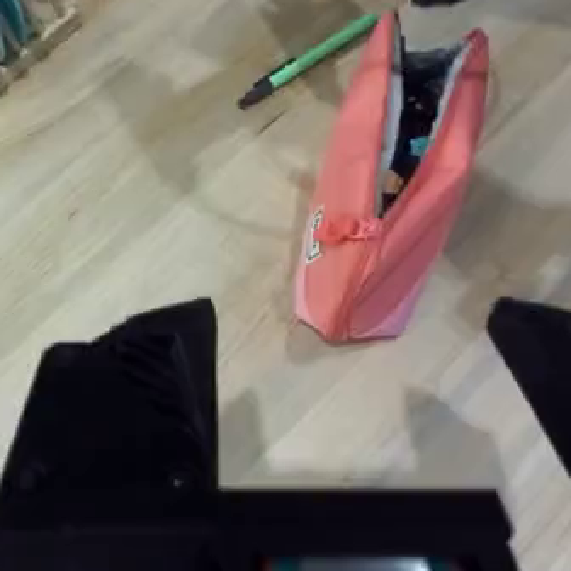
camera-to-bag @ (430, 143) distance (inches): 15
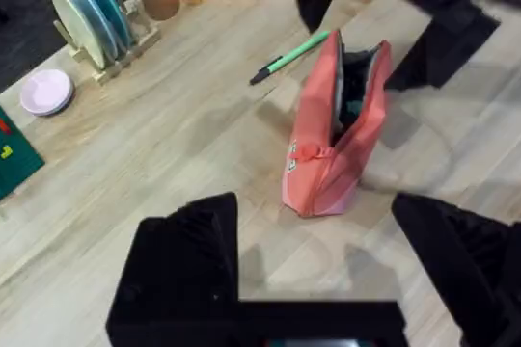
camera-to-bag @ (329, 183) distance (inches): 15
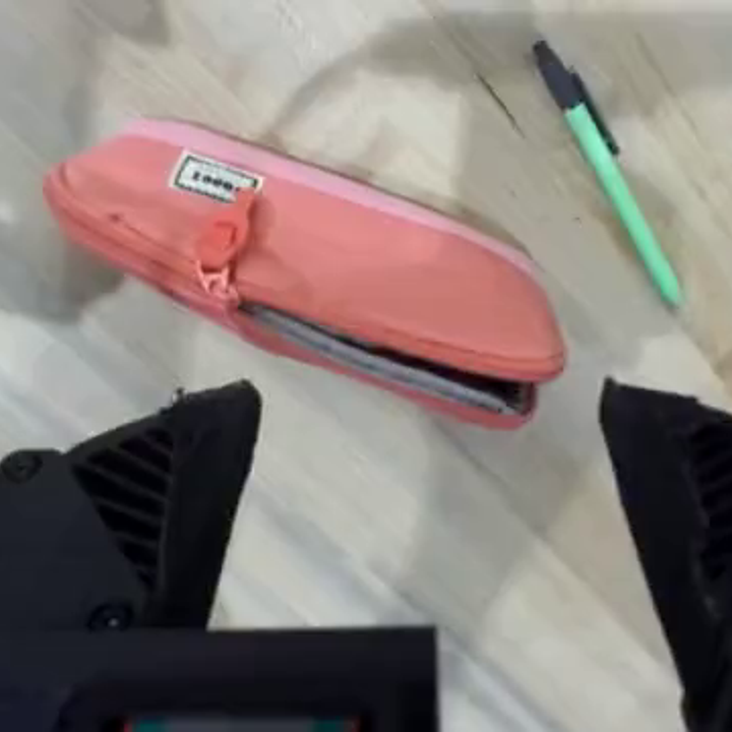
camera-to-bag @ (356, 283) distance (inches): 12
